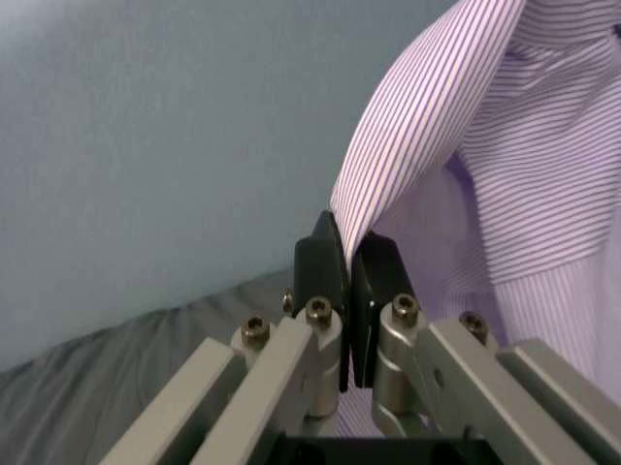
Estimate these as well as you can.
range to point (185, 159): 43.4 cm
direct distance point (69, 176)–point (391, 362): 49.8 cm
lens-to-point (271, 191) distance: 47.1 cm
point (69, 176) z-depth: 43.2 cm
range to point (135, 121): 40.2 cm
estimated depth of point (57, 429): 44.7 cm
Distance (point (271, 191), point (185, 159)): 12.3 cm
